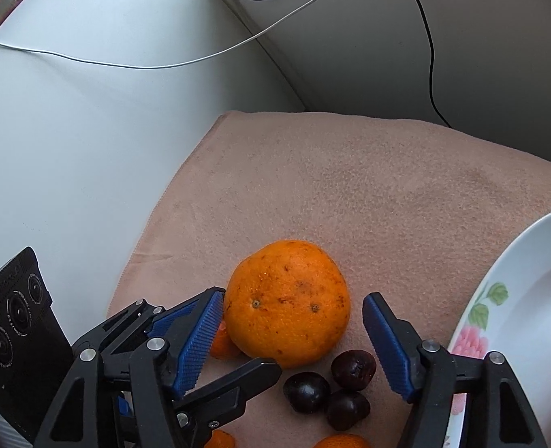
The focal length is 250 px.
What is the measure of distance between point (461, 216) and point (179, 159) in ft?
1.097

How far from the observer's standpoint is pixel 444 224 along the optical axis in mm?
125

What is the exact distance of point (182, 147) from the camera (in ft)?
1.065

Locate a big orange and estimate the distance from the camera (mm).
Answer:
[286, 303], 112 mm

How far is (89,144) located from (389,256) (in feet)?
1.081

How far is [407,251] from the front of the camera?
0.436 feet

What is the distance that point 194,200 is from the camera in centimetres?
28.6

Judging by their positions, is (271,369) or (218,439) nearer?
(271,369)

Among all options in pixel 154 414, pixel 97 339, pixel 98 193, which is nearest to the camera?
pixel 154 414

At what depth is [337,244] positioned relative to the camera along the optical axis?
0.530 ft

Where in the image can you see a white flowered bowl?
[503,299]

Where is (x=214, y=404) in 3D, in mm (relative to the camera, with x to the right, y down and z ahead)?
(-26, 73, 80)

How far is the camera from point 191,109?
0.314 m

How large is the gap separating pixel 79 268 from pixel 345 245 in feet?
1.079

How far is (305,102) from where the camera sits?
17.36 inches

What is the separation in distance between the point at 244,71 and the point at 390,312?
0.393 m

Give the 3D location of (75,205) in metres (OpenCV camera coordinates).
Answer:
(-0.250, -0.025, 0.236)

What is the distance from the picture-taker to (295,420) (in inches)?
4.85

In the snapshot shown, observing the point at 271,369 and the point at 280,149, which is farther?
the point at 280,149
